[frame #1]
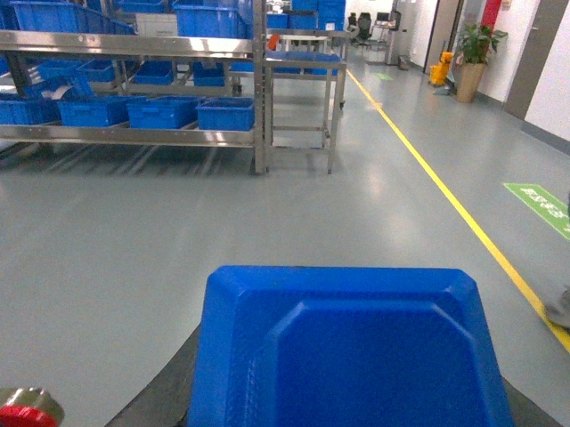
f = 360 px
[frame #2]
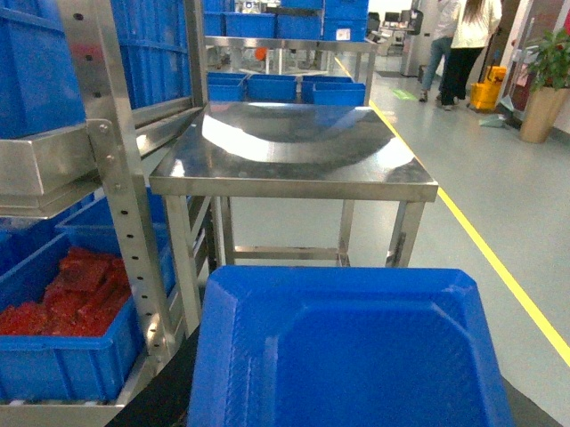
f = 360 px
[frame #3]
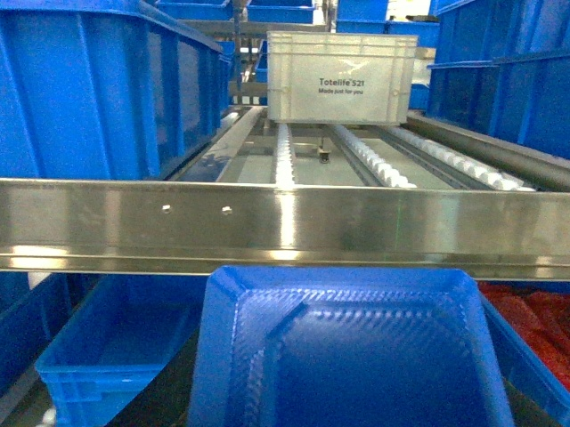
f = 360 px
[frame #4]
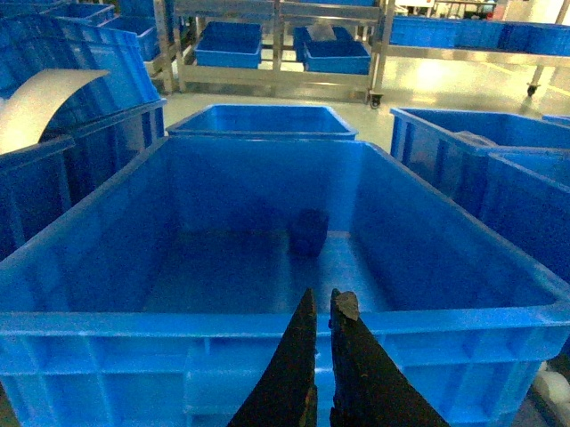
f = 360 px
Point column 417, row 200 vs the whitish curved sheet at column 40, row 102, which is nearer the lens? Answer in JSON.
{"result": "point column 417, row 200"}
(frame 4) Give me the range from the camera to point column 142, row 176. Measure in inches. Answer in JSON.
{"result_in": 15.8}
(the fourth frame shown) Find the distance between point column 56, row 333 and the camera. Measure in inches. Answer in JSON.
{"result_in": 5.9}
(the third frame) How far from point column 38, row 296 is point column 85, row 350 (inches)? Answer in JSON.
{"result_in": 7.7}
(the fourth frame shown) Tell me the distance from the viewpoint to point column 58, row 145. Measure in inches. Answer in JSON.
{"result_in": 18.5}
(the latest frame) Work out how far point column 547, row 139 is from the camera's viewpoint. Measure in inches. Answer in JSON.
{"result_in": 32.7}
